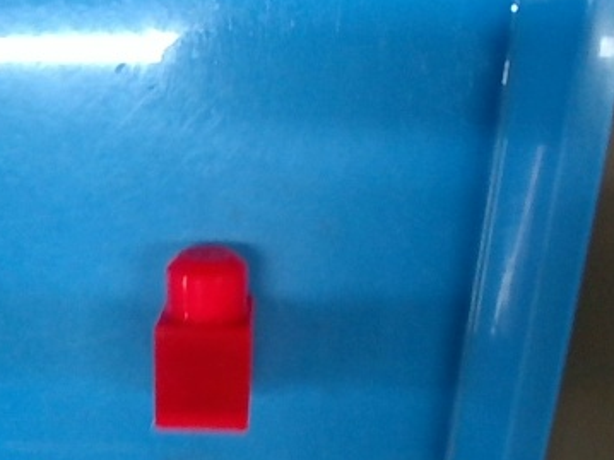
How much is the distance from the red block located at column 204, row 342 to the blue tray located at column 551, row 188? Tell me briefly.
Around 11.9cm, point to point.
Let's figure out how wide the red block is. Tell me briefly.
roughly 3.1cm
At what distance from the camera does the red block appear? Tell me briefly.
Maybe 21.1cm.
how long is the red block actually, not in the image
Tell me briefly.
Around 6.1cm long.
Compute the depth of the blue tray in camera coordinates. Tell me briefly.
Maybe 20.5cm.
